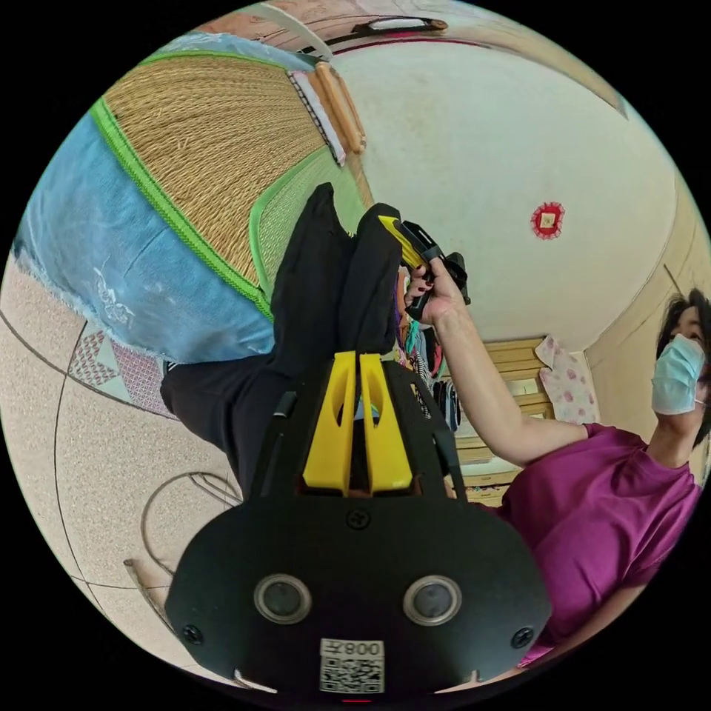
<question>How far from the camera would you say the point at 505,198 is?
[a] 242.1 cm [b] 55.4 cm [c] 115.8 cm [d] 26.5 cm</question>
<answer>c</answer>
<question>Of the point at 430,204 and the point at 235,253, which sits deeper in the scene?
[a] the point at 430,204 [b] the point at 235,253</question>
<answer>a</answer>
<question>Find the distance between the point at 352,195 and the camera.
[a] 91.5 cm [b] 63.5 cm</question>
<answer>a</answer>
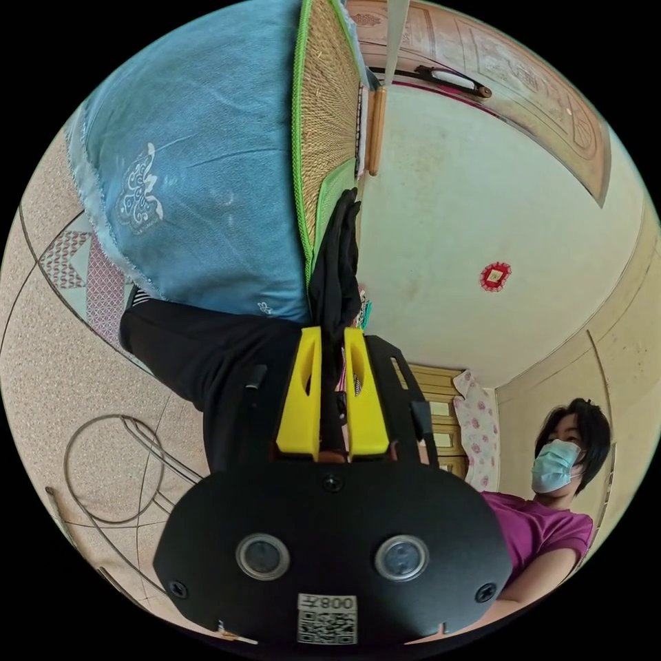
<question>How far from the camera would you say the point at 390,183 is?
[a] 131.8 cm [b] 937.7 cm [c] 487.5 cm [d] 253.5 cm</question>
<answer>a</answer>
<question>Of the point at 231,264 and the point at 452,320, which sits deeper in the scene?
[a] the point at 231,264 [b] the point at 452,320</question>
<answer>b</answer>
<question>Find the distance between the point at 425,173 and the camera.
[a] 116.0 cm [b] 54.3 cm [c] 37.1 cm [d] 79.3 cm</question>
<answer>a</answer>
